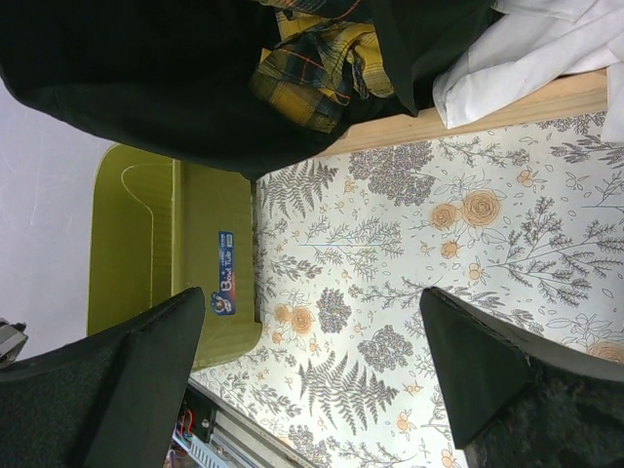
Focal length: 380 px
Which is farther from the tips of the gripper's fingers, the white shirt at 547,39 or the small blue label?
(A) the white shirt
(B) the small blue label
(B) the small blue label
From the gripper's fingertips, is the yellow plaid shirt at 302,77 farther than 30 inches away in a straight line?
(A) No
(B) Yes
(A) No
